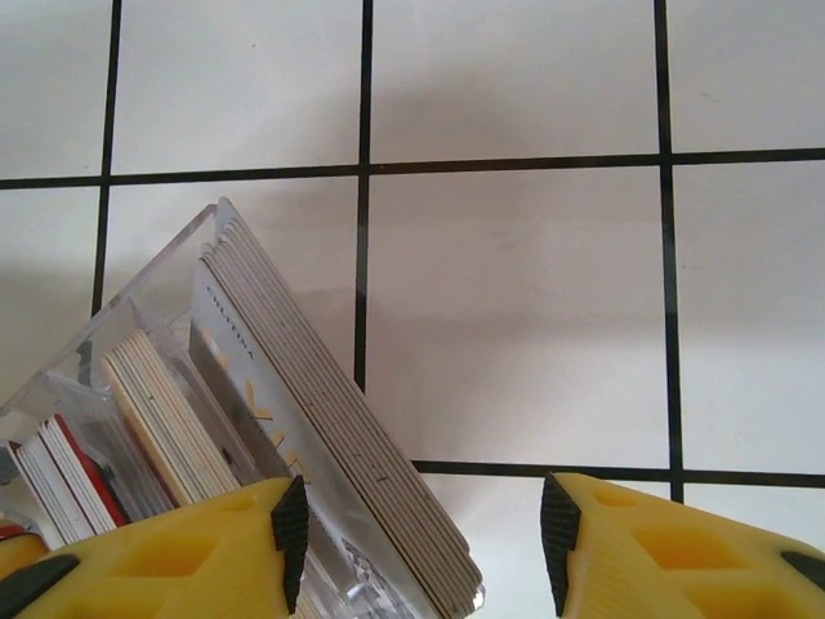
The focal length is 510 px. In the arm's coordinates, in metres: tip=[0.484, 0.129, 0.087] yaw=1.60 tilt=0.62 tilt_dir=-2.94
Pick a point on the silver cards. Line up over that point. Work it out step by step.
Silver cards: at (335, 440)
Going straight down, the gripper lands at: (423, 502)
Error right in the image ≈ -0.016 m
Error up in the image ≈ 0.011 m
Image right, in the arm's axes = (cos(yaw), sin(yaw)) = (cos(1.60), sin(1.60)) = (-0.029, 1.000)
Image up, in the arm's axes = (-sin(yaw), cos(yaw)) = (-1.000, -0.029)
Move = error right · image right + error up · image up = -0.016 · (-0.029, 1.000) + 0.011 · (-1.000, -0.029) = (-0.011, -0.016) m
Goal = tip + move = (0.484, 0.129) + (-0.011, -0.016) = (0.473, 0.113) m
Length of the move = √((-0.011)² + (-0.016)²) = 0.019 m
Lined up already (within 0.02 m)? 0.019 < 0.02, so yes
